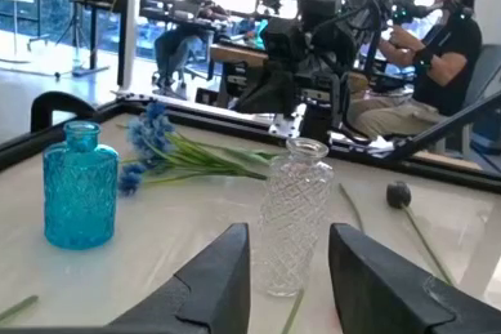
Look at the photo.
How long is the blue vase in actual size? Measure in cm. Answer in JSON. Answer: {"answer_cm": 11.3}
